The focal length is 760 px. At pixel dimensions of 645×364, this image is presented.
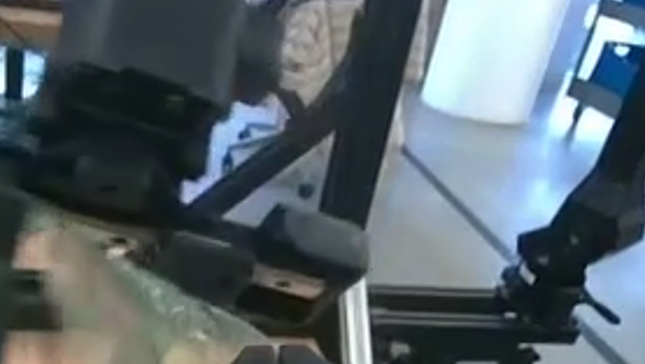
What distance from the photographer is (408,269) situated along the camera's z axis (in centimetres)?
273.1

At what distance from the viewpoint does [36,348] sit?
59.8 cm

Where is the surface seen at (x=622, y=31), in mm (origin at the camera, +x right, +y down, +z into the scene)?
(1725, -863, 4771)

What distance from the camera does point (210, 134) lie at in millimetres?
238

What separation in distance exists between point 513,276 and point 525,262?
31 mm

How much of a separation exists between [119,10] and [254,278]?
0.329ft

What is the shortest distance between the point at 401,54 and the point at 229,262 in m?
0.406

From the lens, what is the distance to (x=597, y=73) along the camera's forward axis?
4.698 m

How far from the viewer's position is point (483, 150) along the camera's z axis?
429.8 centimetres

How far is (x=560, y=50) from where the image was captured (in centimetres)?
486.5

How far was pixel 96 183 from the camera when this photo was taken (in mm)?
234

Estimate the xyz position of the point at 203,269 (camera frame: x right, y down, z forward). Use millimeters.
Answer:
(-38, 28, 237)

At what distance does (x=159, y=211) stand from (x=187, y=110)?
0.039 m

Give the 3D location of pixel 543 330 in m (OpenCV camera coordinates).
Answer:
(0.217, 0.149, 0.778)

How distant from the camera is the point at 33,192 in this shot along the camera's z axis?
0.230 metres

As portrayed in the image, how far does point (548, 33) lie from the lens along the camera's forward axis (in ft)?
14.636
